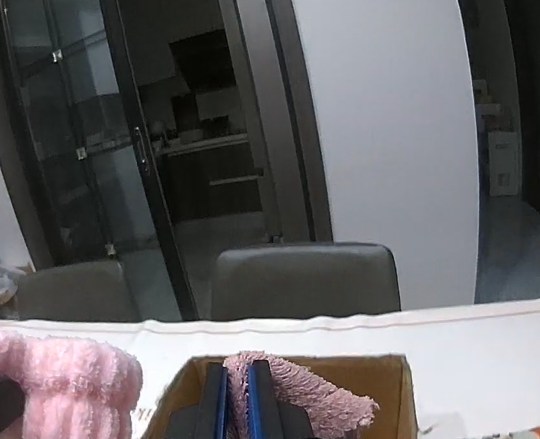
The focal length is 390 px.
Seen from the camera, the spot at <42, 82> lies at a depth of 1.62 m.
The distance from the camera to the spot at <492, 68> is 3.04 m.
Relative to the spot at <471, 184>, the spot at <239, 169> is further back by 2.13 m.
